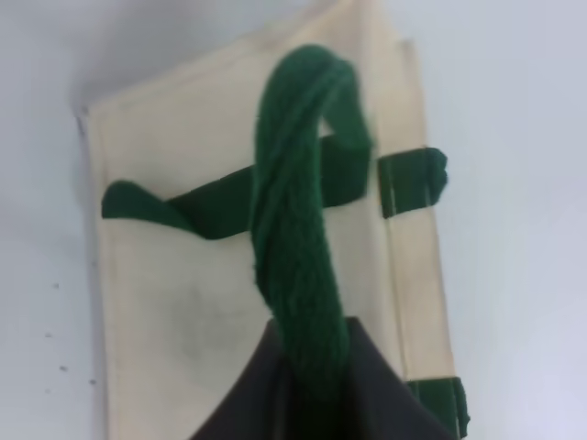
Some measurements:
In this image, the depth of point (429,93) is roughly 41.6 centimetres.
From the lens, point (78,169) is about 39.7 centimetres away.
In this image, the depth of point (401,25) is roughly 41.9 centimetres.
A string stretched from point (113,199) to point (429,93) would measure 24.3 centimetres.
Measured in 3D, the distance from point (401,25) to point (425,23) is 1.9 centimetres.
Measured point to point, point (563,170) and point (400,275) are 15.0 centimetres apart.
Point (400,275) has a depth from the camera of 40.3 centimetres.
